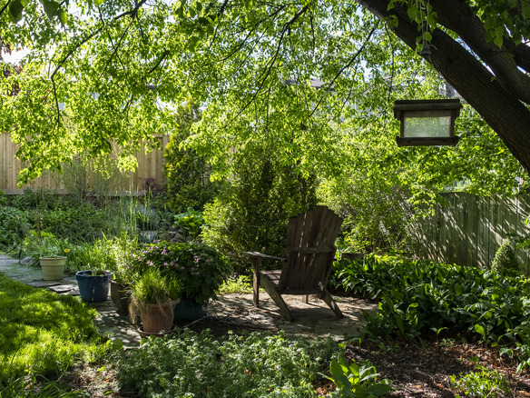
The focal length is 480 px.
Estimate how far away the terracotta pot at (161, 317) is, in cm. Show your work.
Edge pixels: (140, 317), (174, 317)
Real span: about 25.0 cm
Apparent span = 174 - 140 = 34 px
Depth = focal length * real span / apparent span = 480 * 25.0 / 34 = 352.9 cm
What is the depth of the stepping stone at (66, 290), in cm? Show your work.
Edge pixels: (48, 288), (78, 288)
Real span: about 32.4 cm
Apparent span = 78 - 48 = 30 px
Depth = focal length * real span / apparent span = 480 * 32.4 / 30 = 518.4 cm
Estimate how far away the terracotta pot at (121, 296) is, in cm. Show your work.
Edge pixels: (122, 283), (122, 314)
Real span: about 27.5 cm
Apparent span = 314 - 283 = 31 px
Depth = focal length * real span / apparent span = 480 * 27.5 / 31 = 425.8 cm
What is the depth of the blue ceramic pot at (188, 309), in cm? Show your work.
Edge pixels: (174, 312), (206, 312)
Real span: about 26.8 cm
Apparent span = 206 - 174 = 32 px
Depth = focal length * real span / apparent span = 480 * 26.8 / 32 = 402.0 cm
